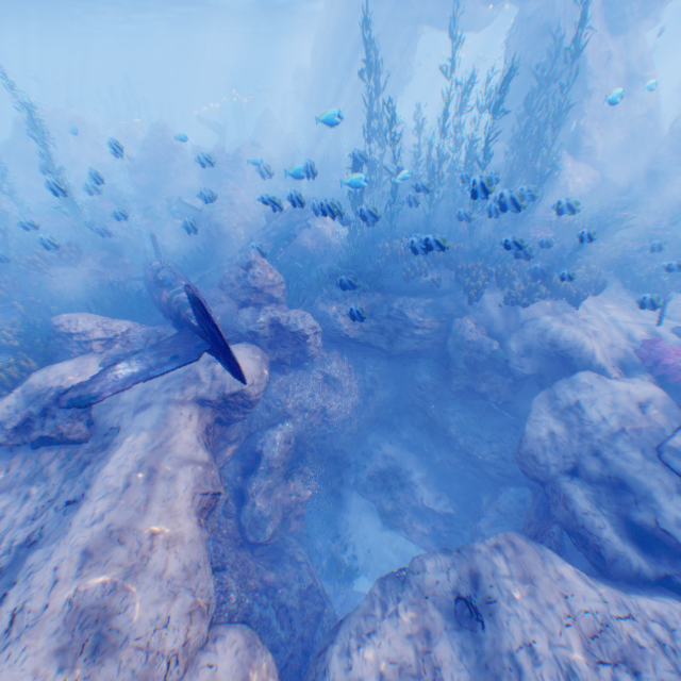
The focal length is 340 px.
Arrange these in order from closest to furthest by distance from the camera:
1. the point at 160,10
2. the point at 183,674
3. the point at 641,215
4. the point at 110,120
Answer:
the point at 183,674 < the point at 641,215 < the point at 160,10 < the point at 110,120

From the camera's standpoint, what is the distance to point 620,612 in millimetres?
5395

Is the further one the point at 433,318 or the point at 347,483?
the point at 347,483

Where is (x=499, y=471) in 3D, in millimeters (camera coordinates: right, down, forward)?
(5033, 4158, 10773)

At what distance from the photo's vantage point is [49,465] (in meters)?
6.45

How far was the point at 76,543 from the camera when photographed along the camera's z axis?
16.0 feet

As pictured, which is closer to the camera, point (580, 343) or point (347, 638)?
point (347, 638)

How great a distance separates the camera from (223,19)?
36719mm

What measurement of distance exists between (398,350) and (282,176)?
59.3 ft

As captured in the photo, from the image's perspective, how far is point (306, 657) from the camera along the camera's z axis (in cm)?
772

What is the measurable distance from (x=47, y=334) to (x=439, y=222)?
1648cm

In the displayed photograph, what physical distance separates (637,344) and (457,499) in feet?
24.6

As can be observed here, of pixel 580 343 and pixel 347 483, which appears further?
pixel 347 483

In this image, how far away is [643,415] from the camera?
7805 millimetres

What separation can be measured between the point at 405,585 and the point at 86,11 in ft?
164

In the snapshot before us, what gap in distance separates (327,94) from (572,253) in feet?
93.6

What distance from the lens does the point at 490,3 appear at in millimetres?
19578

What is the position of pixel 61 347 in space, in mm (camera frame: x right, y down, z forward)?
(-7838, 194, 9555)

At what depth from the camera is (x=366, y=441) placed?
14.0 m

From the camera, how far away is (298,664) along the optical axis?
750 centimetres

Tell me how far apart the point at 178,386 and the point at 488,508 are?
9.51m

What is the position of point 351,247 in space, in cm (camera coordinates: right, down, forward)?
(43, -362, 1324)

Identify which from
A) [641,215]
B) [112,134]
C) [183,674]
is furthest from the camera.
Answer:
[112,134]
